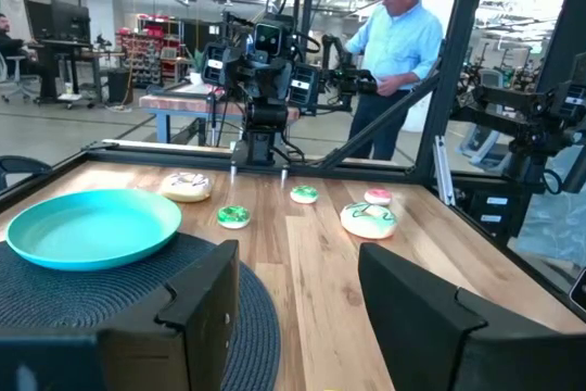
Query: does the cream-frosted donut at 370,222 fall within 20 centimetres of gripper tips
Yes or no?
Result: No
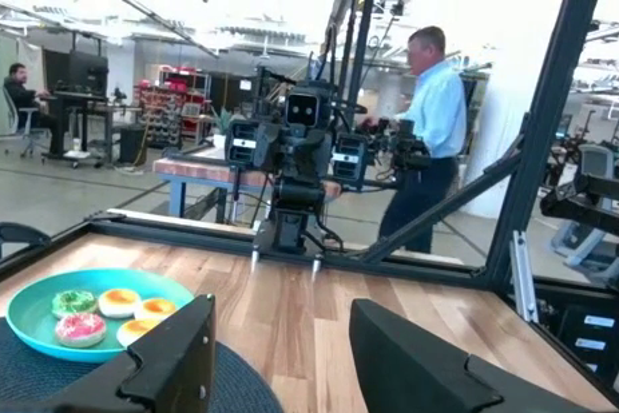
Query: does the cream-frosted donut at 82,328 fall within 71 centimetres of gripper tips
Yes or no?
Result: Yes
